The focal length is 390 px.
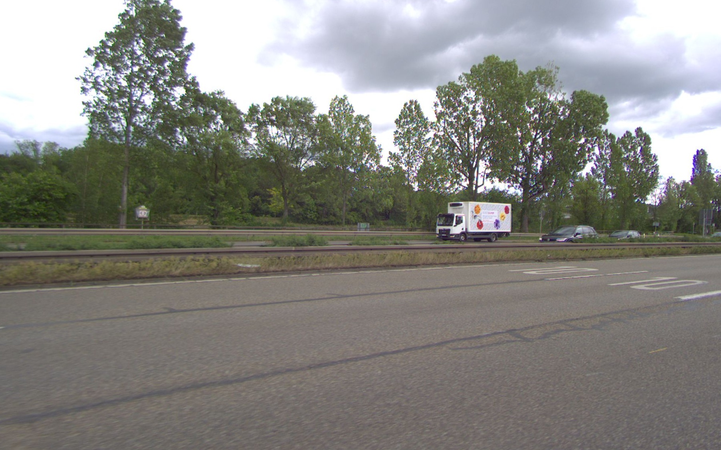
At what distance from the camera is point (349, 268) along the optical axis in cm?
1191

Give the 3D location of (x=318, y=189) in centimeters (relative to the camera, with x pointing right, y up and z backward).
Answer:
(-446, 355, -4175)

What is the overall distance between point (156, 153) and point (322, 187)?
1440 centimetres

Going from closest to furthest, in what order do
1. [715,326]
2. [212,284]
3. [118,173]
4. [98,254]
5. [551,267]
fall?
[715,326] < [212,284] < [98,254] < [551,267] < [118,173]

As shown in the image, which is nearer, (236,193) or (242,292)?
(242,292)

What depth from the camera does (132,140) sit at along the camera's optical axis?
28458 millimetres

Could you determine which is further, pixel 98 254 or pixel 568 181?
pixel 568 181

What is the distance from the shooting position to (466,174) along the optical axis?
169 ft

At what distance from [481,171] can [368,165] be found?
57.6 ft

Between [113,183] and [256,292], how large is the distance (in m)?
34.4

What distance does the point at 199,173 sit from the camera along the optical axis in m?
33.6

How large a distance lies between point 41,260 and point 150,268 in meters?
2.15

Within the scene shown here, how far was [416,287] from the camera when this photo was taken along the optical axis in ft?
28.8

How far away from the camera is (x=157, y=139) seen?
28.6 meters

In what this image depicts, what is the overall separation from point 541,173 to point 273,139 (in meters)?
38.8

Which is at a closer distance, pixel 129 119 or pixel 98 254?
pixel 98 254

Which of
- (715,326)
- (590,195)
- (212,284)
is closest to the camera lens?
(715,326)

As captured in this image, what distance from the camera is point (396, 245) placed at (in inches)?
559

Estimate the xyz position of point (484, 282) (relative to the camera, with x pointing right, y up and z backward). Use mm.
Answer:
(3045, -1359, -9653)

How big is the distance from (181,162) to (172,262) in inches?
911

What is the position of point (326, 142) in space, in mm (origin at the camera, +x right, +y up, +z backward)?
(-3213, 7393, -36942)

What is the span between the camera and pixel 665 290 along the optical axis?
30.2 ft

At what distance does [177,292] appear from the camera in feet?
25.1
